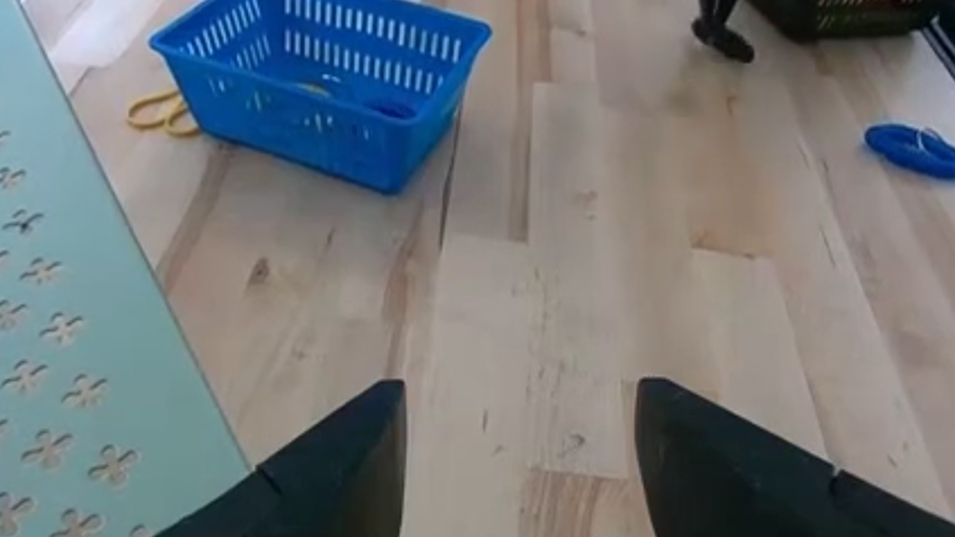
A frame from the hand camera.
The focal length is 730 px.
fingertips to the blue bin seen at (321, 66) (cm): left by 10; up by 2; forward by 38
